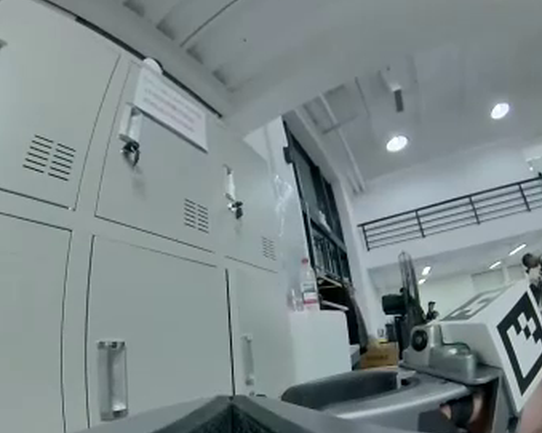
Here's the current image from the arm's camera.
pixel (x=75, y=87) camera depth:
33.8 cm.
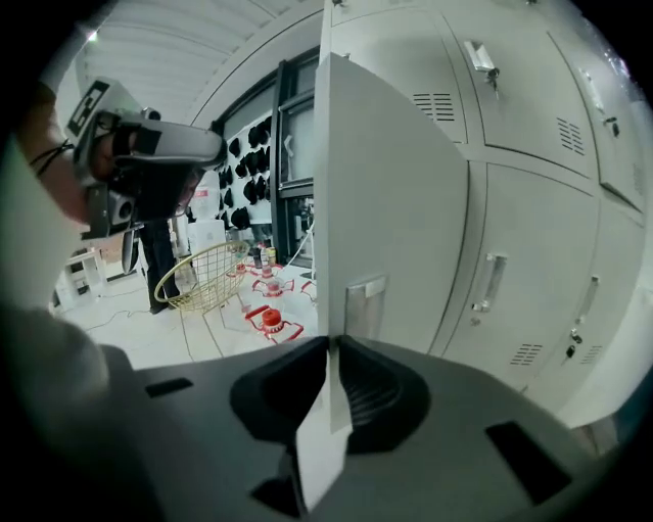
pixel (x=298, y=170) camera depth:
123.0 cm.
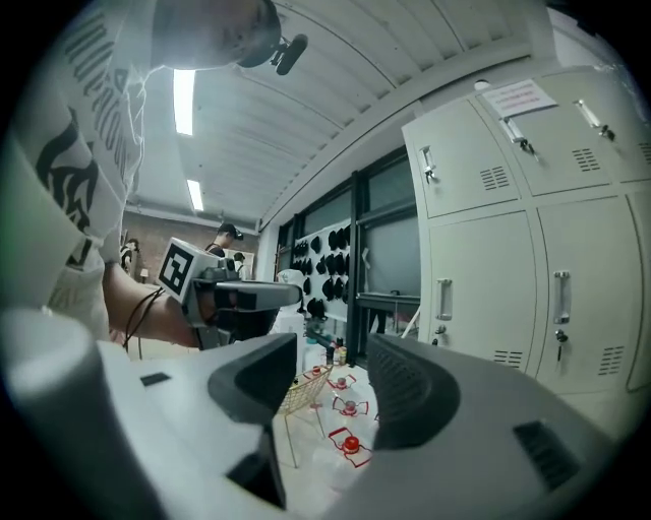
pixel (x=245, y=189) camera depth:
264.6 cm.
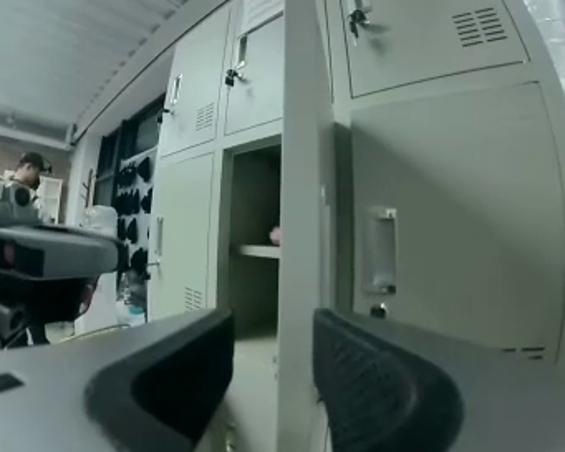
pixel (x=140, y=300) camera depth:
234.5 cm.
